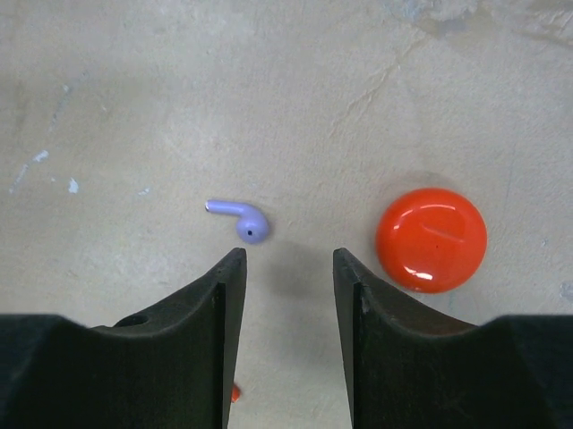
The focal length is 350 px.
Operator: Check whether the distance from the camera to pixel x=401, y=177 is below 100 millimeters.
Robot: no
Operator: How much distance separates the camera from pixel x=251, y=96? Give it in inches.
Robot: ~6.6 inches
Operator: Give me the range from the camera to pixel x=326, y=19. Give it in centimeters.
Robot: ~16.1 centimeters
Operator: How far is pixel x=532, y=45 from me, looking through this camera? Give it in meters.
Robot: ~0.159 meters
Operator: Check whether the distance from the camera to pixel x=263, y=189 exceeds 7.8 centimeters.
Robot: yes
